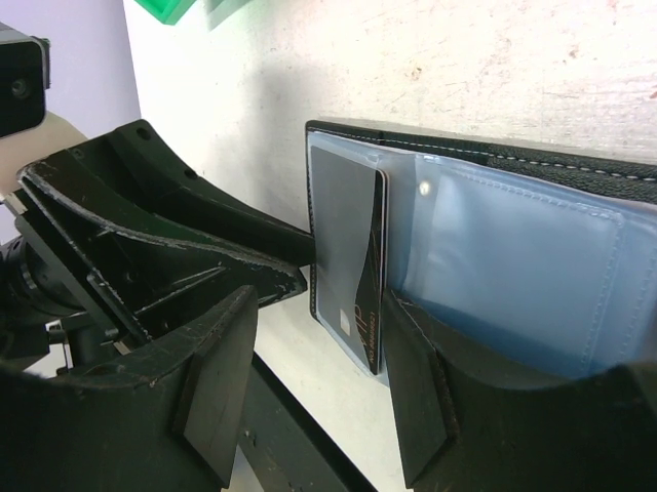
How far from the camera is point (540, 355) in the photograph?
98 millimetres

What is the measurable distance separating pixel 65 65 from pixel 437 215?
717 mm

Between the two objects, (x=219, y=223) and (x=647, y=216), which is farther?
(x=219, y=223)

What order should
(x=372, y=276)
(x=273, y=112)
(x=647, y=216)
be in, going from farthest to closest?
(x=273, y=112)
(x=372, y=276)
(x=647, y=216)

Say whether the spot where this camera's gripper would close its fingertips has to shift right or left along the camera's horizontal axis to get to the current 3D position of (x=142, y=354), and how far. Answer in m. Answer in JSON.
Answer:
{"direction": "left", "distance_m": 0.036}

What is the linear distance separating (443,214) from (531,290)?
0.032m

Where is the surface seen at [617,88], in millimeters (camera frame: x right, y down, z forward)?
(61, -33, 84)

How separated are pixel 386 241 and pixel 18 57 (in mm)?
176

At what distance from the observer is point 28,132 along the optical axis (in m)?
0.192

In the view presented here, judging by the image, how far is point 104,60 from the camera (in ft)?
2.108

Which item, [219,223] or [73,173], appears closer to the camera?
[73,173]

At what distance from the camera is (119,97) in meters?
0.668

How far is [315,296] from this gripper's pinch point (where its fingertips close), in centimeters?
5.6

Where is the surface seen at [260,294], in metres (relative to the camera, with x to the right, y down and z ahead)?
(-0.030, 0.023, 0.182)

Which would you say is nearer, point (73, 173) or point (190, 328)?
point (190, 328)

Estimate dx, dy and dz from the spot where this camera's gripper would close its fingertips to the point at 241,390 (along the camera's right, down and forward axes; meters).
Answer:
(-0.023, 0.025, -0.027)

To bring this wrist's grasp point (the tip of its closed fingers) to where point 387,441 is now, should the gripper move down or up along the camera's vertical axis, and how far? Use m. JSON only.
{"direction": "down", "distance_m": 0.072}

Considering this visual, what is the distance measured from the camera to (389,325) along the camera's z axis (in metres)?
0.132

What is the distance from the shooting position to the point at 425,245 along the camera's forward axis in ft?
0.414

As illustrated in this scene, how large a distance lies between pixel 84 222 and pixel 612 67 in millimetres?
191

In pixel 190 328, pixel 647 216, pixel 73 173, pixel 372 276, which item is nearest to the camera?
pixel 647 216

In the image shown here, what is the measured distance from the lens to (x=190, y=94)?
368 millimetres

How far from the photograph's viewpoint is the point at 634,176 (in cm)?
8.1

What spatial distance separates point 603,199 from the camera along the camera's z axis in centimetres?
8.2

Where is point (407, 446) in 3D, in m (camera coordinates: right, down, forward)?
(0.021, 0.053, 0.105)

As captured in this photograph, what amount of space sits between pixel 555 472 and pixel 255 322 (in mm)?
113

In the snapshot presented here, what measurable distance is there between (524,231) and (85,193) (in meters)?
0.167
